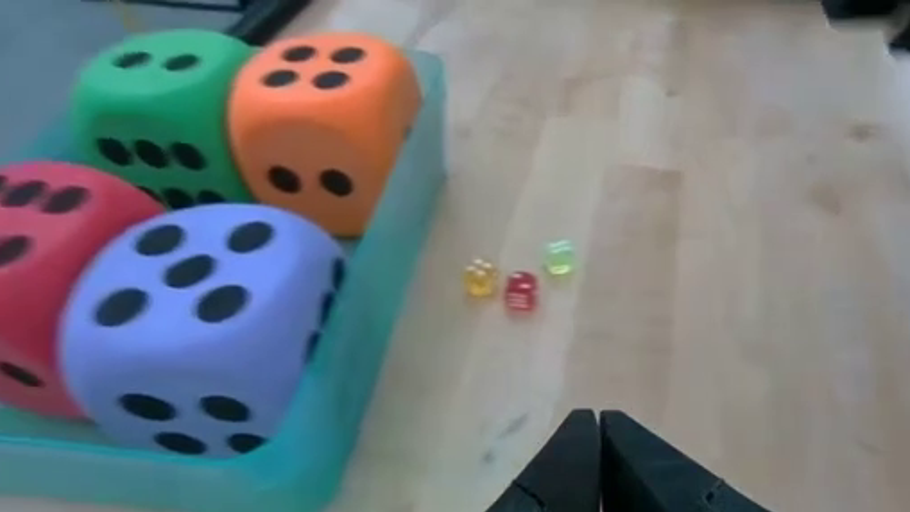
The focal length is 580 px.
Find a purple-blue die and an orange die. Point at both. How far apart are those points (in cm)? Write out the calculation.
Purple-blue die: pixel (199, 307), depth ≈ 18.5 cm
Orange die: pixel (326, 90), depth ≈ 25.9 cm
Difference across the image ≈ 10.1 cm
Depth difference = 25.9 − 18.5 = 7.4 cm
Distance = √(difference across the image² + depth difference²) = √(10.1² + 7.4²) = 12.5 cm
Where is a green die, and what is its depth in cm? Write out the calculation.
Position in the image: (151, 92)
Edges: (72, 117), (224, 119)
Size in the image = √((224 − 72)² + (119 − 117)²) = 152 px
Actual size ≈ 6.7 cm
Distance from the camera = focal length × actual size ÷ size in the image = 580 × 6.7 ÷ 152 = 25.6 cm
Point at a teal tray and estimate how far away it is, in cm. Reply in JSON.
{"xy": [40, 457], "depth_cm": 19.6}
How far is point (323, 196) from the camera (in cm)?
28.0
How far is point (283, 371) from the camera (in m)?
0.19
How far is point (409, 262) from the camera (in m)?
0.30
